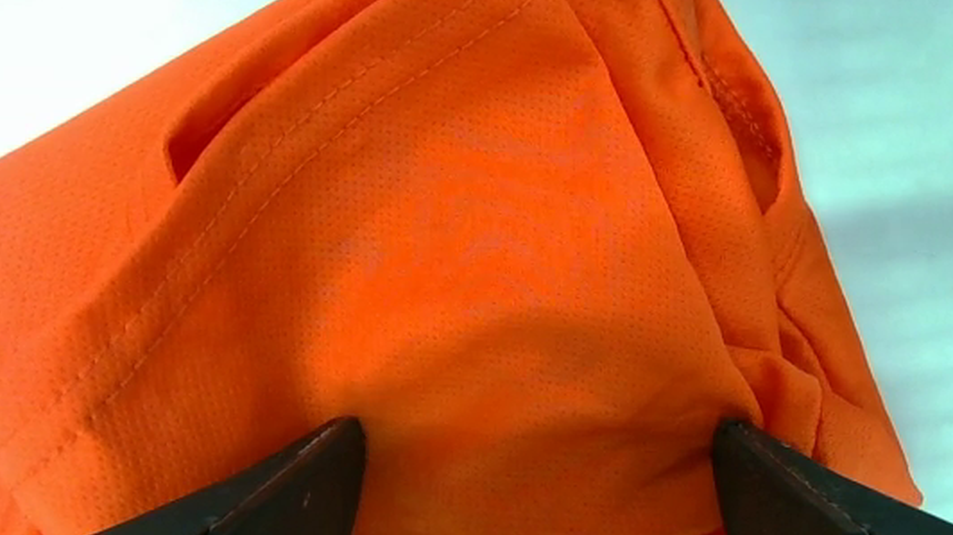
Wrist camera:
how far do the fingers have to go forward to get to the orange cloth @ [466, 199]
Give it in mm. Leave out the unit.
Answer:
27
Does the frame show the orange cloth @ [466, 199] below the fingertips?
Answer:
no
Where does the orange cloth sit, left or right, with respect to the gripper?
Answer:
left
